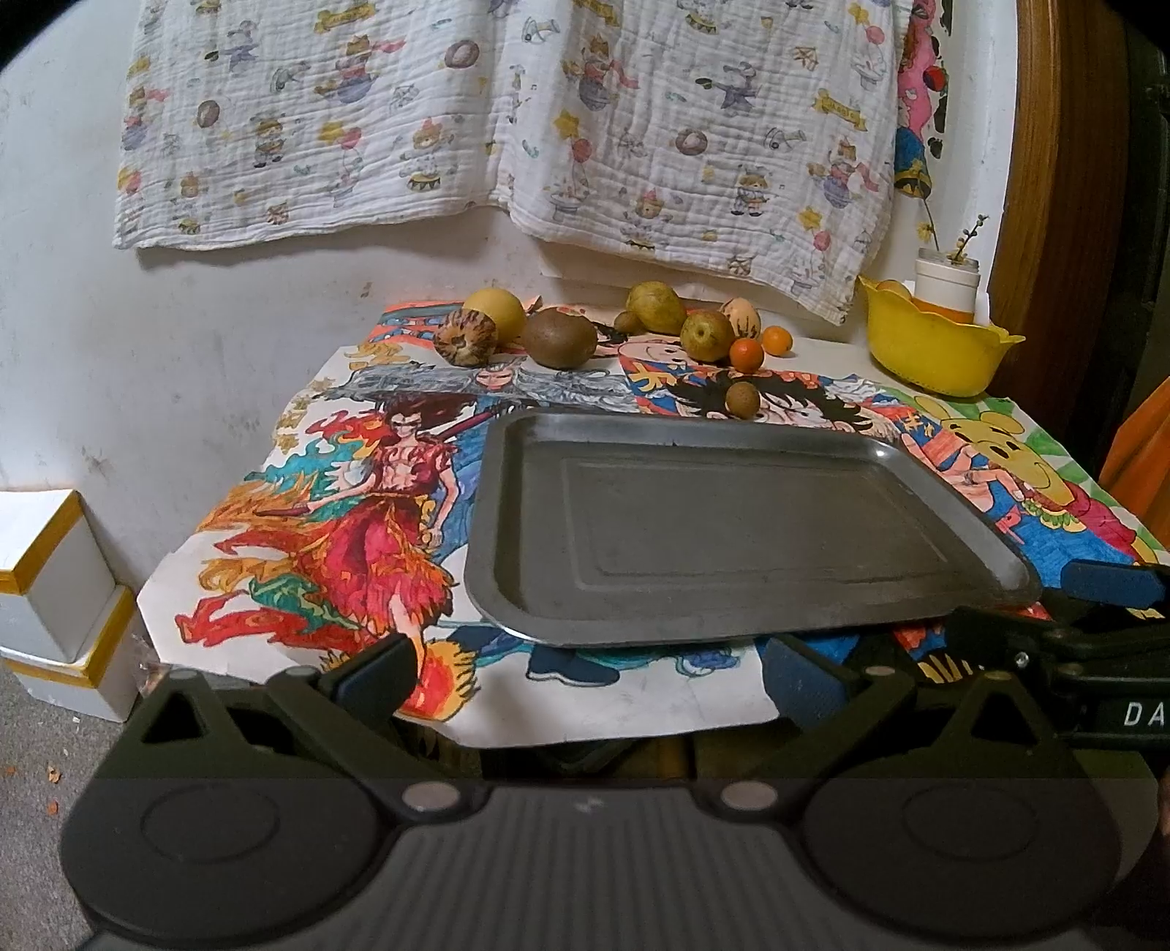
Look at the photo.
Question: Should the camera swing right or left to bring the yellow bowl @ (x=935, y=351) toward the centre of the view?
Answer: right

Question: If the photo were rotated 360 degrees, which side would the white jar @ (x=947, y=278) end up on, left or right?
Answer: right

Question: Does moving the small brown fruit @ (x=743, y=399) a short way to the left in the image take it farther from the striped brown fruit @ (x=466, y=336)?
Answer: no

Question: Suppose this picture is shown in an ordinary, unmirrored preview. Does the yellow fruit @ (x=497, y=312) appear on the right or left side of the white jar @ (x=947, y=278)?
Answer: left

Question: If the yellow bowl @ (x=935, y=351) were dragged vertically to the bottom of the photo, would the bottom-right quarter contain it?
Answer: yes

